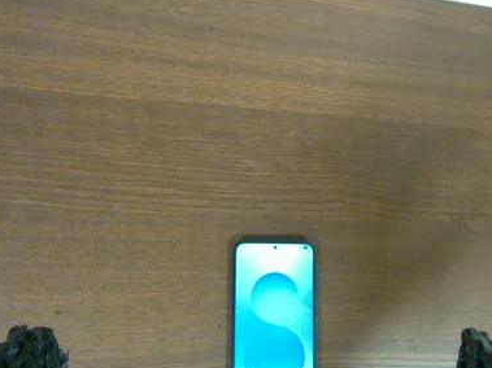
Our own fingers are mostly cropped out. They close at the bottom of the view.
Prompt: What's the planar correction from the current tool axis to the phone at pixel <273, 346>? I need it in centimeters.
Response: 0.6 cm to the right / 20.5 cm down

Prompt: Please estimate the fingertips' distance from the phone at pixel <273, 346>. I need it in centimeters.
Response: 29.4 cm

